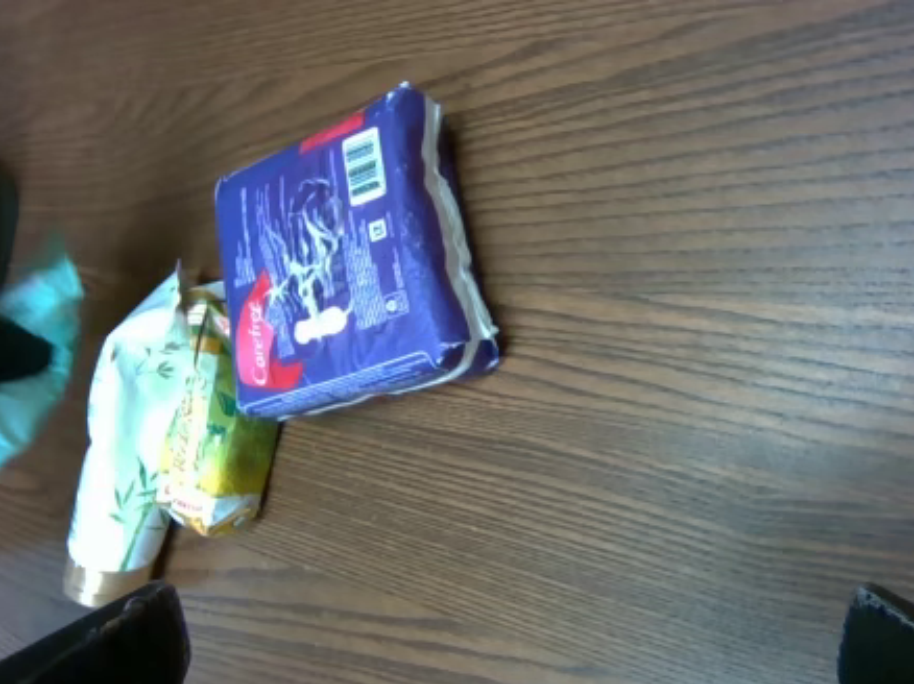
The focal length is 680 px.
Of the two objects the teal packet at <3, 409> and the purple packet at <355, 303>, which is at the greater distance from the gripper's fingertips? teal packet
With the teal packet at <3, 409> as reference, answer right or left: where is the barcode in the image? right
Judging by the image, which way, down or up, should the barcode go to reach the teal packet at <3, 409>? down
